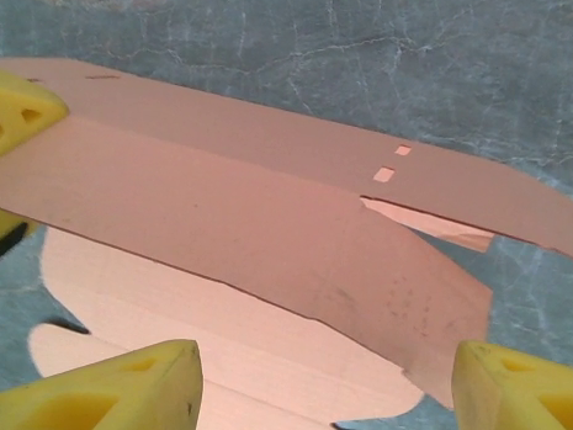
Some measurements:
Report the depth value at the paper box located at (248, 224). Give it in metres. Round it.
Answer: The depth is 0.12 metres.
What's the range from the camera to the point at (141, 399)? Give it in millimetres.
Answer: Approximately 71 millimetres.
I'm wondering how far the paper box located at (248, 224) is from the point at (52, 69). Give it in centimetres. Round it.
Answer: It comes to 15 centimetres.
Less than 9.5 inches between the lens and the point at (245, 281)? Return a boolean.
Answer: True
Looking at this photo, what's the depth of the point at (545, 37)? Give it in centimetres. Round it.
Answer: About 20 centimetres.
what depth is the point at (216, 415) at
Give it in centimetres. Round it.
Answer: Around 26 centimetres.
